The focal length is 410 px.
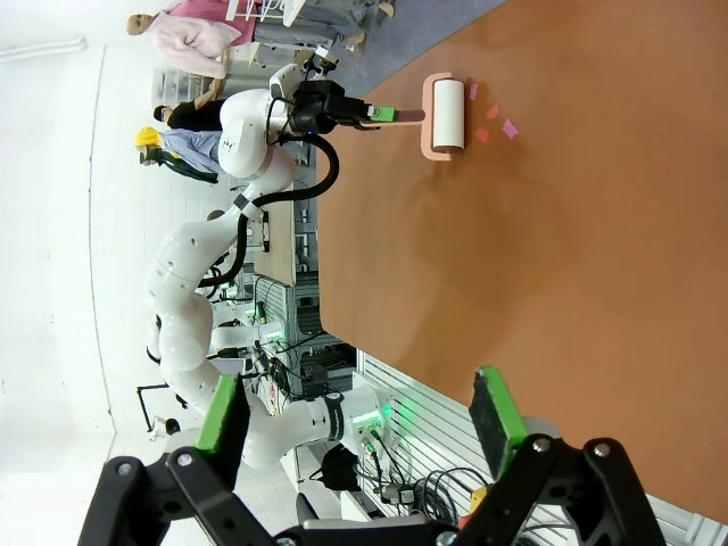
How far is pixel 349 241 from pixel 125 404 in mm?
3416

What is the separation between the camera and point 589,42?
0.355 meters

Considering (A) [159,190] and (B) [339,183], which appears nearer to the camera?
(B) [339,183]

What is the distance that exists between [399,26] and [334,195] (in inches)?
62.72

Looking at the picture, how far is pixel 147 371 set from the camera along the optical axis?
3396mm

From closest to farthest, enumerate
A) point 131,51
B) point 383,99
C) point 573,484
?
point 573,484, point 383,99, point 131,51

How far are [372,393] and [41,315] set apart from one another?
3.461 meters

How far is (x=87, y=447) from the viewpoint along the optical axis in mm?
2981

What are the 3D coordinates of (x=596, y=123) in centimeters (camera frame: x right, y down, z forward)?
(25.0, -17.0, 37.3)

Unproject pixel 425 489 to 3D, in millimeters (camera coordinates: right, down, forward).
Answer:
(144, 491, 878)

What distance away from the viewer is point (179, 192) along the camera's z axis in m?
3.477

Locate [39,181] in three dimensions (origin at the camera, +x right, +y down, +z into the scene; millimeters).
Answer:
(-2962, -906, 2832)

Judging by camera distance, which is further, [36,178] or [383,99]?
[36,178]

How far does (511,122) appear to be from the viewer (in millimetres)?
489

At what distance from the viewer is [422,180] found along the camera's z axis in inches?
27.37

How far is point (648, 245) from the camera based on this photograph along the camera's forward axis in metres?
0.336

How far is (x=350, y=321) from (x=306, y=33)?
2.052m

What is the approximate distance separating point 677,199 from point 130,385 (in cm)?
403.3

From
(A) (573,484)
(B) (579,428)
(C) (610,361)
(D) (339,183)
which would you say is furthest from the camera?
(D) (339,183)

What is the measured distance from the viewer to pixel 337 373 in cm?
232.8

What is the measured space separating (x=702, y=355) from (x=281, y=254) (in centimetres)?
213.6

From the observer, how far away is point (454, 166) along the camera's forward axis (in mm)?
610

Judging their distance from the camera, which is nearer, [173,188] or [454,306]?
[454,306]
